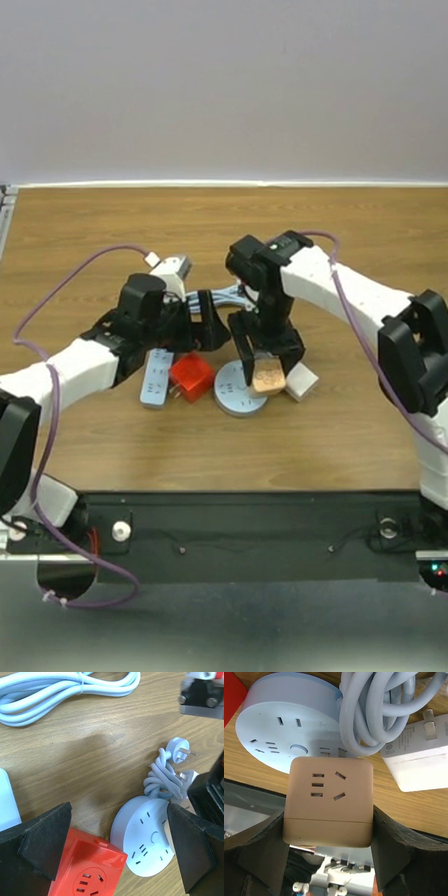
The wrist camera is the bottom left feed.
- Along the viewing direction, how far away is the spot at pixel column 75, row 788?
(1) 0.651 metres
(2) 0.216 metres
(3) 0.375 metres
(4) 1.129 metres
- (2)
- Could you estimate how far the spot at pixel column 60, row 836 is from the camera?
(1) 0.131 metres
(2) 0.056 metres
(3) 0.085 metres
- (1)
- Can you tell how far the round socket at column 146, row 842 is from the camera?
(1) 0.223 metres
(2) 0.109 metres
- (1)
